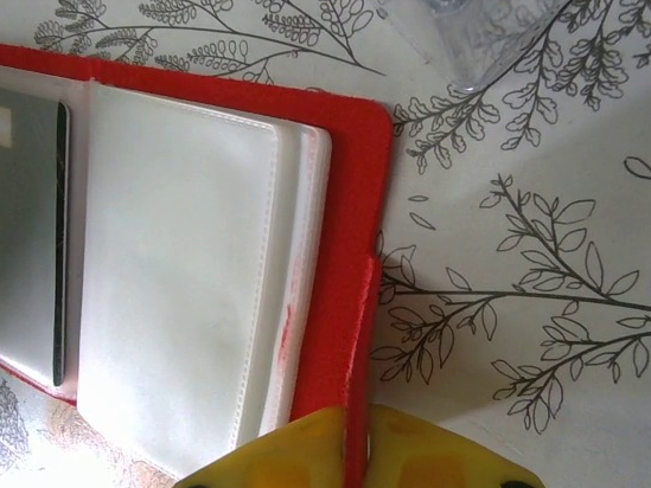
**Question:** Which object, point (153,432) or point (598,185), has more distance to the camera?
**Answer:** Point (153,432).

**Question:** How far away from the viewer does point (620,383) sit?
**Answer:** About 3.0 inches.

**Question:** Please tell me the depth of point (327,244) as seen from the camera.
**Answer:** About 3.8 inches.

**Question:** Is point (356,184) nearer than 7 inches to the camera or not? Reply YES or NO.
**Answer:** YES.

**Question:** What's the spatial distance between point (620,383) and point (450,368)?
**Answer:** About 1.2 inches.

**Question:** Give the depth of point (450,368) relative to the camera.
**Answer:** About 3.6 inches.

